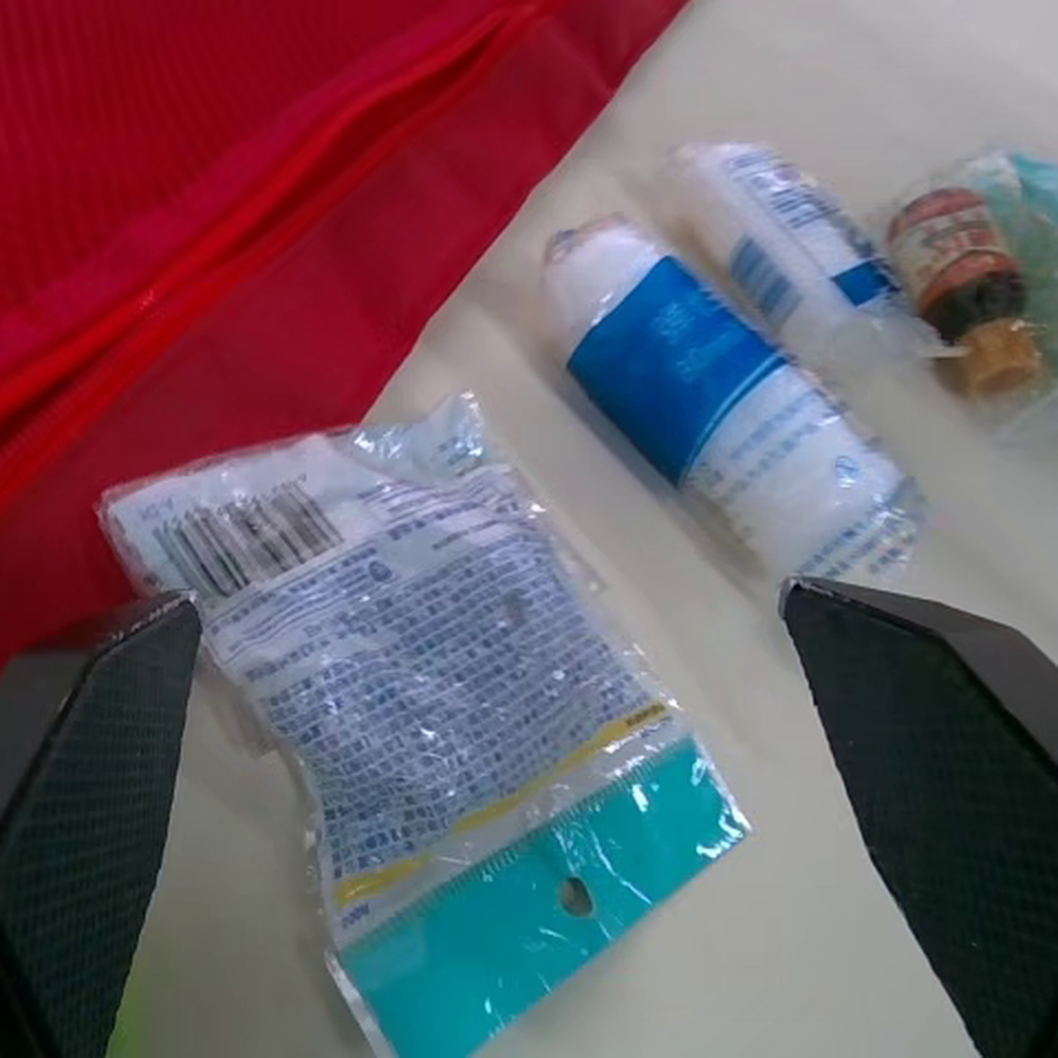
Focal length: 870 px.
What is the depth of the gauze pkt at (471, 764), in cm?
13.3
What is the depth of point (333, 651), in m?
0.129
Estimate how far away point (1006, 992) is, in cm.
6.6
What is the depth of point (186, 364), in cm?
14.5
